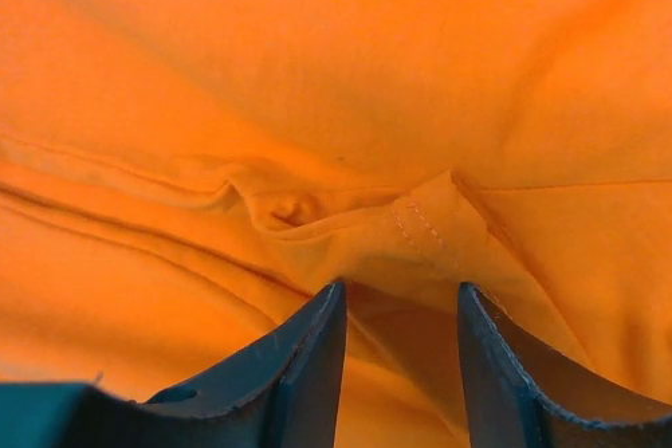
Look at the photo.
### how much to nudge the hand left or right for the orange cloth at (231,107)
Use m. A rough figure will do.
Left 0.05 m.

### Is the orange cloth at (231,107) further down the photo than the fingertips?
No.

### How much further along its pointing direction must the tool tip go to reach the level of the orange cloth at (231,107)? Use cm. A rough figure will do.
5 cm.

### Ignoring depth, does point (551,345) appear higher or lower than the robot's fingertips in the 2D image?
Lower.

